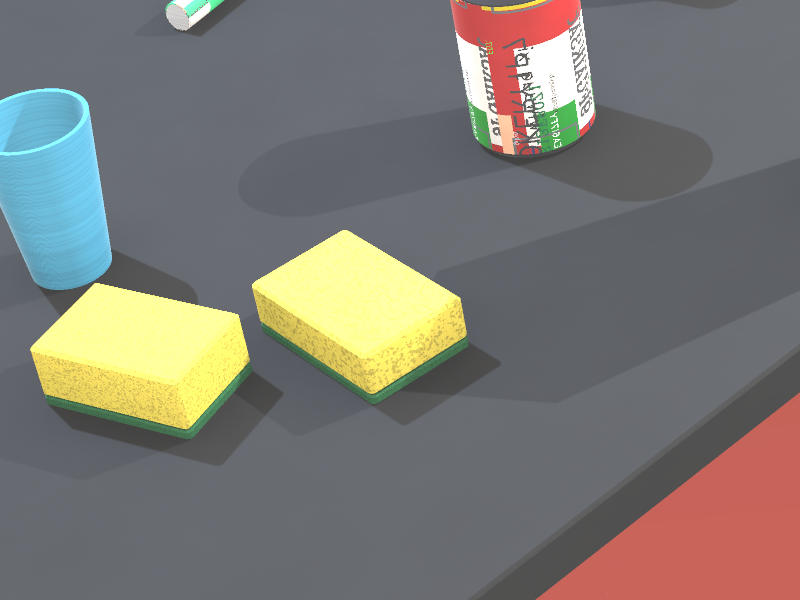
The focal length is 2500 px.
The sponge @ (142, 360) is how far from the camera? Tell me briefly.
The camera is 1.30 m from the sponge @ (142, 360).
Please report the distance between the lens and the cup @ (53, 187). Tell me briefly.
About 1.39 m from the camera.
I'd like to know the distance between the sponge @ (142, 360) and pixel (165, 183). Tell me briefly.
Just about 0.23 m.
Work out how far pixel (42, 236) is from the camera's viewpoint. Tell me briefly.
About 1.41 m from the camera.
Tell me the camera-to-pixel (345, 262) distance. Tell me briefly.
Estimated at 1.36 m.
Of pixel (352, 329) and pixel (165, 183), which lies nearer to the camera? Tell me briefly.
Pixel (352, 329) is in front.
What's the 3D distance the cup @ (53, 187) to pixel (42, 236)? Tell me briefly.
I get 0.04 m.
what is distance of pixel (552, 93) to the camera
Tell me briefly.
It's 1.44 m away.
